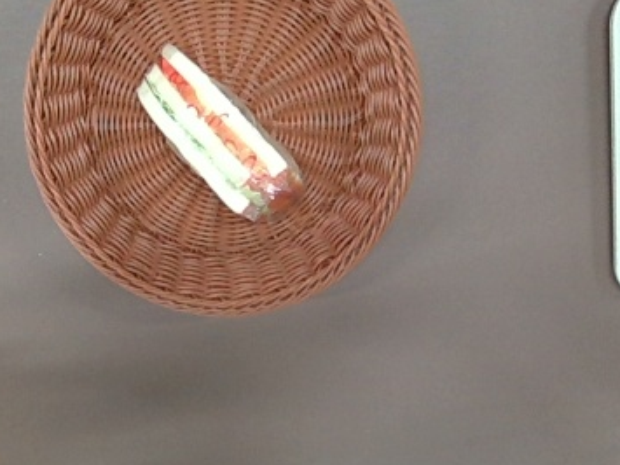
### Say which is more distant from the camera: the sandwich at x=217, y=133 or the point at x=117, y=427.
The point at x=117, y=427.

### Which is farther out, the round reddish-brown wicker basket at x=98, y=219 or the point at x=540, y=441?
The point at x=540, y=441.

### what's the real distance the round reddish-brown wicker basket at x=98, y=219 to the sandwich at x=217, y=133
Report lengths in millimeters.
136 mm.

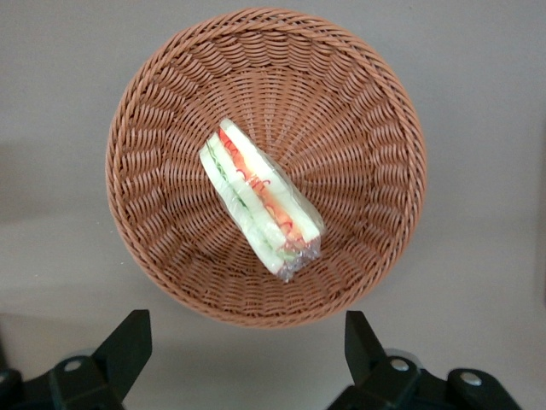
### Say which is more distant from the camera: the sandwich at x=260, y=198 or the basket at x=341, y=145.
The basket.

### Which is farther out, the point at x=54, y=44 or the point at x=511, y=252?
The point at x=511, y=252.

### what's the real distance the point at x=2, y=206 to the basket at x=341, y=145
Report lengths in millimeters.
371 mm.

